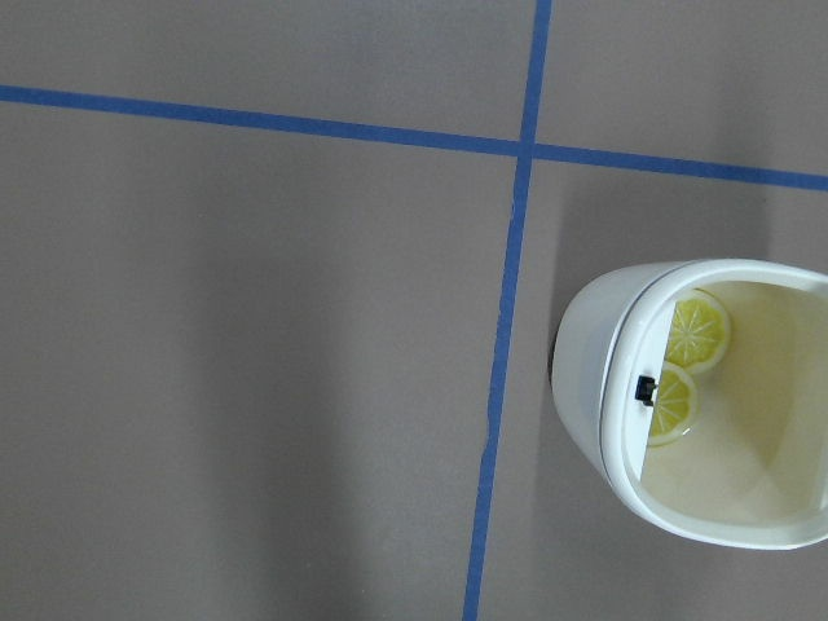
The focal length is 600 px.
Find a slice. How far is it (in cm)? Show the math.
Location: (674, 413)
Edge pixels: (669, 441), (682, 368)
Apparent span = sqrt((682 - 669)^2 + (441 - 368)^2) = 74 px
Physical span ≈ 5.0 cm
Depth = focal length * physical span / apparent span = 600 * 5.0 / 74 = 40.5 cm
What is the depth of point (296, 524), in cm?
41.2
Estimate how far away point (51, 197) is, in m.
0.393
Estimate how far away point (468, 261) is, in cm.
40.1
